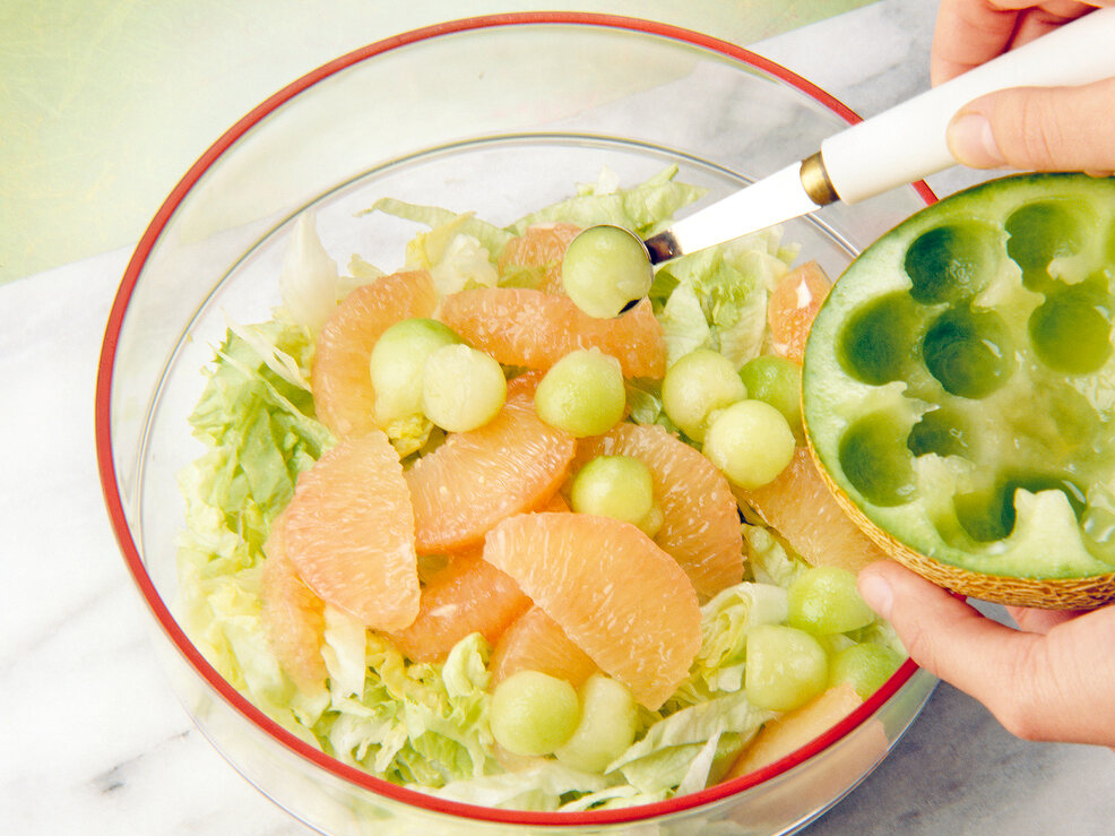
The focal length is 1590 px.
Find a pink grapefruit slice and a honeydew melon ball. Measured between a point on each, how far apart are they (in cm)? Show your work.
Pink grapefruit slice: at (552, 330), depth ≈ 44.4 cm
Honeydew melon ball: at (606, 270), depth ≈ 43.8 cm
Gap in the image plane ≈ 2.2 cm
Depth gap = 44.4 - 43.8 = 0.6 cm
Distance = √(gap in the image plane² + depth gap²) = √(2.2² + 0.6²) = 2.3 cm
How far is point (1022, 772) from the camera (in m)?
0.458
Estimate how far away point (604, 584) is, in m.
0.408
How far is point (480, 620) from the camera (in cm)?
42.9
